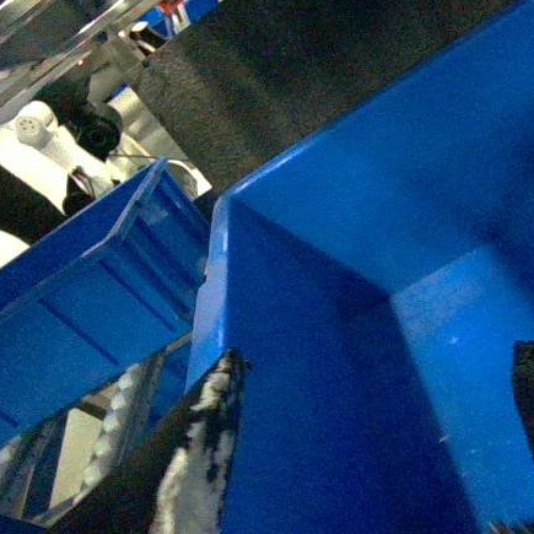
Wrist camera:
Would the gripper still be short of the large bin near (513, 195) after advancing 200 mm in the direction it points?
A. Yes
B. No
A
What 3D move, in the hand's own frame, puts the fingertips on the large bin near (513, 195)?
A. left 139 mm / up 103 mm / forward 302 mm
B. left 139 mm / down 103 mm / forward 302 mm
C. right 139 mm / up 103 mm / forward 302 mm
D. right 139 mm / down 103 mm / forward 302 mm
D
